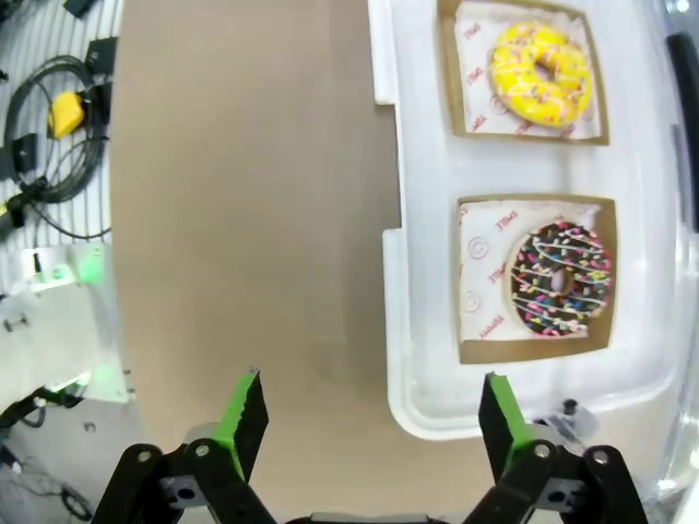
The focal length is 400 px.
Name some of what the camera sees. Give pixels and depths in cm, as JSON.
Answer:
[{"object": "sprinkled donut", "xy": [560, 281], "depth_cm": 28.5}]

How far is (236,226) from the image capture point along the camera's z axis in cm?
33.4

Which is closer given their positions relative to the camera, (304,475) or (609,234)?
(609,234)

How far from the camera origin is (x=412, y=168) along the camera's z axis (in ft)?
1.02

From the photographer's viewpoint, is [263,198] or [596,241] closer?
[596,241]

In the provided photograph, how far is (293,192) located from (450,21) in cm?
20.3

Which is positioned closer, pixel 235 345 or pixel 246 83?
pixel 246 83

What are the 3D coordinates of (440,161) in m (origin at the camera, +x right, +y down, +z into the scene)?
(0.074, -0.091, 0.310)

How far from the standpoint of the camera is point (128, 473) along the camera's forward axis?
83 millimetres

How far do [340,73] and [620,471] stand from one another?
33.3 centimetres

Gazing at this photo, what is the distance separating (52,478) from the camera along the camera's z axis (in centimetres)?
147.4

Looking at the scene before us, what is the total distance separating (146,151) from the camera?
0.33m

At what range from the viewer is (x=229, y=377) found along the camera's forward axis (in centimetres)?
35.4

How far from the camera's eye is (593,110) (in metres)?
0.28

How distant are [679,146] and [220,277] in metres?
0.46

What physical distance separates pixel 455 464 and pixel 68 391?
0.56 metres

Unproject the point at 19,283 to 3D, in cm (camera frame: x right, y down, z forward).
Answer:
(-53.4, 1.8, 47.7)

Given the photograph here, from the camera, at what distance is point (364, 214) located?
32.7 cm
